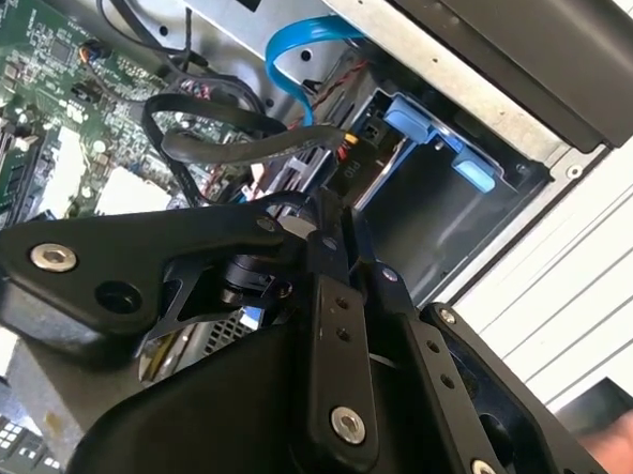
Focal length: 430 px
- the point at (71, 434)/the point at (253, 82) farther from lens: The point at (253, 82)
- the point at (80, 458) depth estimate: 53 mm
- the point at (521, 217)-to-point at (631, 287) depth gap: 195 mm
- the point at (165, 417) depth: 61 mm
